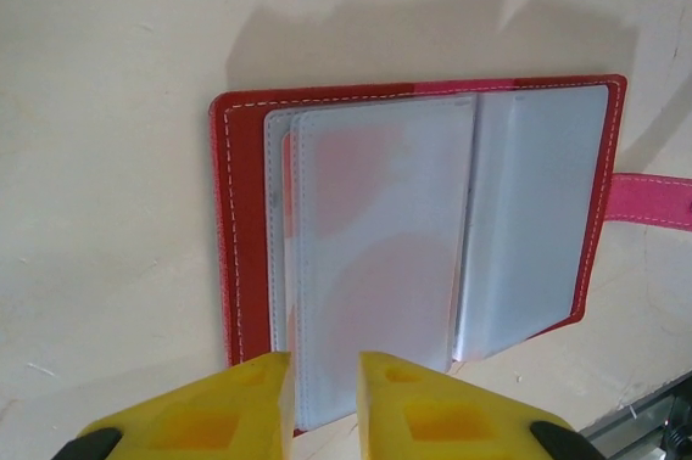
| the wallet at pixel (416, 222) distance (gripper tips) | 6 centimetres |
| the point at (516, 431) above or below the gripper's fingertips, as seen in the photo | below |
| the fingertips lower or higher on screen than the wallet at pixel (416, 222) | lower |
